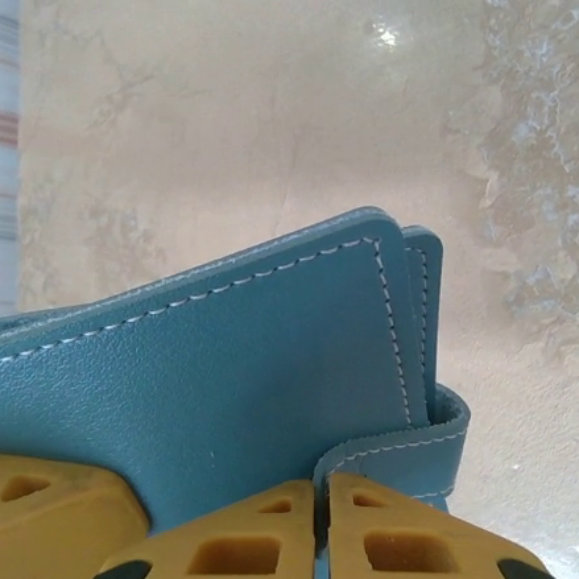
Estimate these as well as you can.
Aligning with the card holder @ 206,377. Lateral correction? Vertical correction?
Needs 1.7 centimetres to the left and 3.1 centimetres up to point at the card holder @ 206,377.
